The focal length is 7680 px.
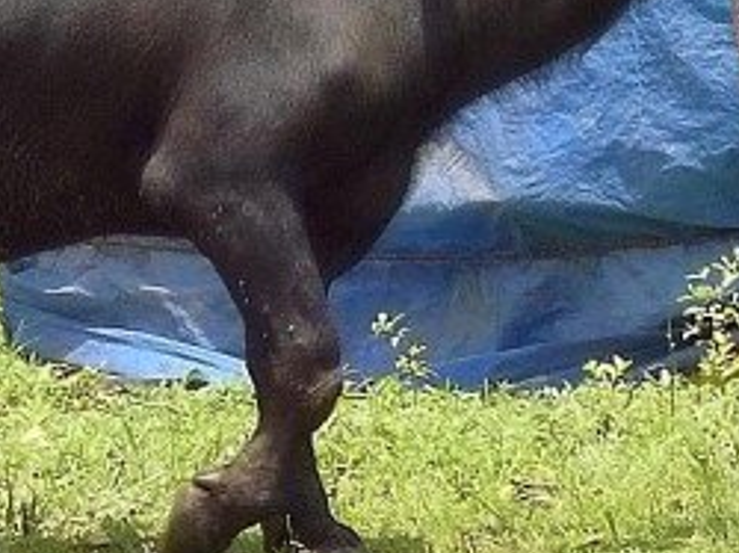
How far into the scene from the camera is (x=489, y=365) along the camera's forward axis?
20206 mm

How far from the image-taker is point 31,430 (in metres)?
19.0

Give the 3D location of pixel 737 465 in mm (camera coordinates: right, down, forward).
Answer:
(840, 432, 17579)

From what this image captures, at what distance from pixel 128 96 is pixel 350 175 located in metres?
0.53

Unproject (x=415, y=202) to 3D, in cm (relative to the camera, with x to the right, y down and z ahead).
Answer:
(12, -20, 2048)

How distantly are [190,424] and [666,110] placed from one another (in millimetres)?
1704

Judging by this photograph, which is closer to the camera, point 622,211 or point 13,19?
point 13,19

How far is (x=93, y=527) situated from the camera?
55.3ft

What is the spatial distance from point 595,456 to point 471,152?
2.77m

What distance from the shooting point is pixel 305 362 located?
15476 mm

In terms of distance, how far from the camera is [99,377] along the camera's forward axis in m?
20.7

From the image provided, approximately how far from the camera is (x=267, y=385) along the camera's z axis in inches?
612

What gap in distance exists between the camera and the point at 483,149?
20.4 m

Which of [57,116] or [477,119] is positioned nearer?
[57,116]

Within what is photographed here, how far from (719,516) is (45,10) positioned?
202 centimetres

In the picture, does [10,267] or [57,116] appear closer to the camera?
[57,116]

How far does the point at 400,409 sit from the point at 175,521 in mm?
3713

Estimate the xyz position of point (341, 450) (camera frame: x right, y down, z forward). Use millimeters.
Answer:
(-67, 415, 18295)

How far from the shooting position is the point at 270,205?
50.6ft

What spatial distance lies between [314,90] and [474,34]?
635mm

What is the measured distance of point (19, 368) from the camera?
20.7 m
